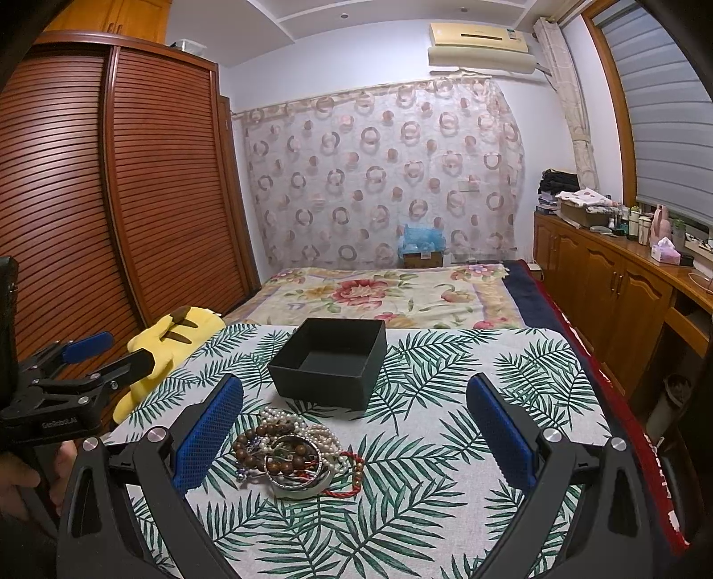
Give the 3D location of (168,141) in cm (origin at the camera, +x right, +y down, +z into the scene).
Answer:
(-80.1, -68.4, 82.7)

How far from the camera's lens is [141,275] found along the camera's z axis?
0.78 m

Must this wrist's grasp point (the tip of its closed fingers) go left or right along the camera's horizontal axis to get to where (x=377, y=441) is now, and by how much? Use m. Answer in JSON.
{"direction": "right", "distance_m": 0.023}

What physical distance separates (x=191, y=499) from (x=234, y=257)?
4.447 feet

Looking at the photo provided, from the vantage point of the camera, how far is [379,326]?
0.40m

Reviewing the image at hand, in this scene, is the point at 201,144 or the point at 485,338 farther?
the point at 201,144

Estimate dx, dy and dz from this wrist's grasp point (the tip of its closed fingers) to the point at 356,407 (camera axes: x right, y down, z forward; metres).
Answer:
(0.001, 0.093, 0.187)

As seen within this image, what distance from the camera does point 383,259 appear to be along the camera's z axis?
7.404 feet

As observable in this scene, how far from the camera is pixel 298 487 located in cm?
21.3

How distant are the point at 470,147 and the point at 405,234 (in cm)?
90.0

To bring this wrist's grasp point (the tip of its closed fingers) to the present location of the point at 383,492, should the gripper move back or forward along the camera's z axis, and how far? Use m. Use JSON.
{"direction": "forward", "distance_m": 0.084}

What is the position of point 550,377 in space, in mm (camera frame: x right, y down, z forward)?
(265, 105, 294)

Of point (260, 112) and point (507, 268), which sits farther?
point (260, 112)

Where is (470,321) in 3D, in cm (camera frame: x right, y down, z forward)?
(43.2, 7.7, 96.5)

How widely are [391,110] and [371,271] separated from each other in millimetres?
1335

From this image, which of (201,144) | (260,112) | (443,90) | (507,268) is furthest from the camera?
(260,112)

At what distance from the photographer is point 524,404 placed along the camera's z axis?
0.27 metres

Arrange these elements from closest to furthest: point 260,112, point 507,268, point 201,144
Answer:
point 201,144
point 507,268
point 260,112

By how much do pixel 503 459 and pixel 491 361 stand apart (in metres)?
0.32

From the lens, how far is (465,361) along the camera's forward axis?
366 mm

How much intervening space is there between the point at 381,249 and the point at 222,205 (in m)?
1.33

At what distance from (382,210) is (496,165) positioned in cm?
99.9

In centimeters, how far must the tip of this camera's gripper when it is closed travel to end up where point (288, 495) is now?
18.6

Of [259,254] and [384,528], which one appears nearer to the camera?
[384,528]

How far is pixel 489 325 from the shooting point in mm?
912

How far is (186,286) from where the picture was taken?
1035 mm

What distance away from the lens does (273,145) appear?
199.0 cm
